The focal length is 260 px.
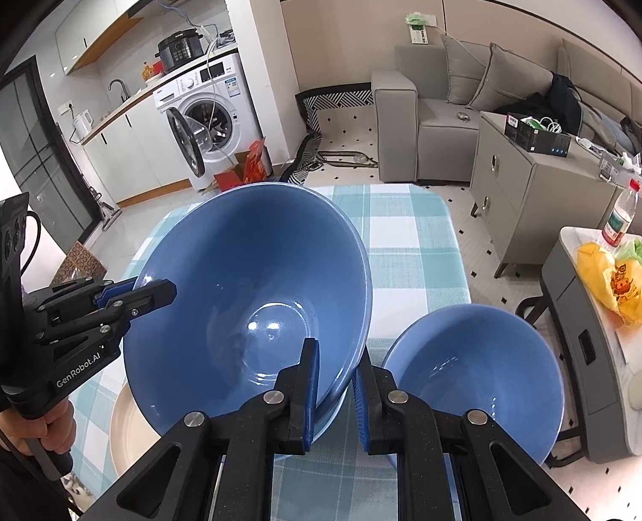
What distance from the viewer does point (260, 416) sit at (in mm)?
63

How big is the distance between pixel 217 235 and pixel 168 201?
2016 millimetres

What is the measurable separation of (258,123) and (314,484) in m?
1.592

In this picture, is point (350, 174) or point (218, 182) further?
point (350, 174)

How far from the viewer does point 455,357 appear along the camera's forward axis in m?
0.223

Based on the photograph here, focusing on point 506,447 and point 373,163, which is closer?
point 506,447

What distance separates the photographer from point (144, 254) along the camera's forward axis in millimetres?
522

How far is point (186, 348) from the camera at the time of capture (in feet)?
0.570

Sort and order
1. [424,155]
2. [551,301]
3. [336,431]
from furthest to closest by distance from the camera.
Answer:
[424,155], [551,301], [336,431]

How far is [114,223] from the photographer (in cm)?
189.4

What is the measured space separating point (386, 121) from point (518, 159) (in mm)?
639

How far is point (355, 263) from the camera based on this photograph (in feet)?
0.424

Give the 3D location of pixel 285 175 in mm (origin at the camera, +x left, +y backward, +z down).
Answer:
(211, -1480, -507)

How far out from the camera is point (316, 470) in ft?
0.652

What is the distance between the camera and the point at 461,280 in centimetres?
32.0

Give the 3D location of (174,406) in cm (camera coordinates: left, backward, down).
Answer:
(10.1, -13.4, 9.5)

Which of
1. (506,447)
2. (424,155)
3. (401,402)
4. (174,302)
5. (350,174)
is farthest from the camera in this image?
(350,174)

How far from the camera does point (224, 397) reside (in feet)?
0.549

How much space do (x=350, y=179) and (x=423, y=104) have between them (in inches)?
24.79

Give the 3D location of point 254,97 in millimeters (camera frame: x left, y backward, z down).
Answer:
(375, -1204, -908)

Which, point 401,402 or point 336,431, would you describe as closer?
point 401,402

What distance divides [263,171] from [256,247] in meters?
1.423

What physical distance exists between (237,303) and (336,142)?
5.979 ft
